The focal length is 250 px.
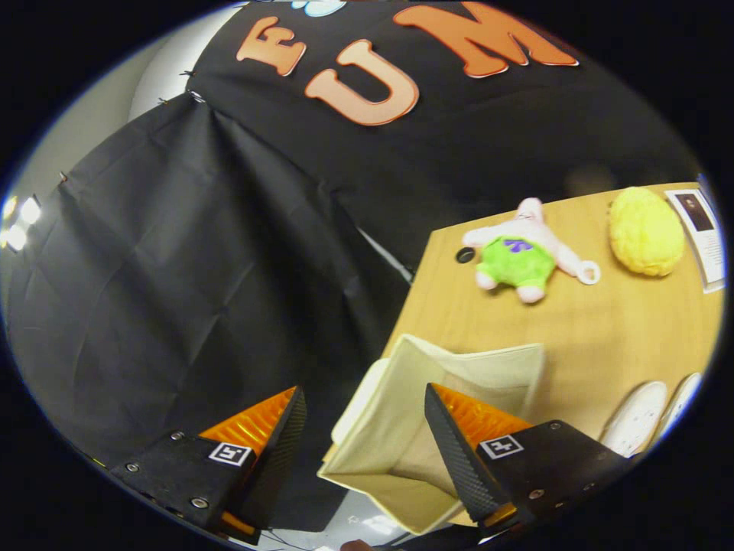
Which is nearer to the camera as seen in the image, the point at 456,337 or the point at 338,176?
the point at 456,337

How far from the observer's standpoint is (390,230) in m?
1.09

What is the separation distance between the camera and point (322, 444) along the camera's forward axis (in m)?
0.76

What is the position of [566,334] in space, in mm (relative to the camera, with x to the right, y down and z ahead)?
(346, 112, 321)

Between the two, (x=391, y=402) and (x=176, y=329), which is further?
(x=176, y=329)

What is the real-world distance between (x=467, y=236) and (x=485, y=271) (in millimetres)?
105

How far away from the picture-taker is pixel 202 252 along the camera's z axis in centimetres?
71.6

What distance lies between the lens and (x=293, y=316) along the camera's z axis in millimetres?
848

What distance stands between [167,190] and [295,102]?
604mm

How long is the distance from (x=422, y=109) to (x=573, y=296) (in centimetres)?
65.7

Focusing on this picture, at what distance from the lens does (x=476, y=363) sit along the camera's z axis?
0.926 feet

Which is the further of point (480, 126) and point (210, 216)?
point (210, 216)

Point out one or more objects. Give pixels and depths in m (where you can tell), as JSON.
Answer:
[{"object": "yellow plush", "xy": [644, 229]}, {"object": "wooden table", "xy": [591, 337]}, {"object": "framed card", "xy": [702, 233]}, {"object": "cream fabric storage box", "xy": [400, 428], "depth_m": 0.329}]

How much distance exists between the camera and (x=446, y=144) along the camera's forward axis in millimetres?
625

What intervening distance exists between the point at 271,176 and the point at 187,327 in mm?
716

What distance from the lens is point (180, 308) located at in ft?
2.11

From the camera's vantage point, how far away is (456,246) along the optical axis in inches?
26.36

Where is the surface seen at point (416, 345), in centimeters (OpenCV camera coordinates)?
(7.3, 11.6, 34.8)
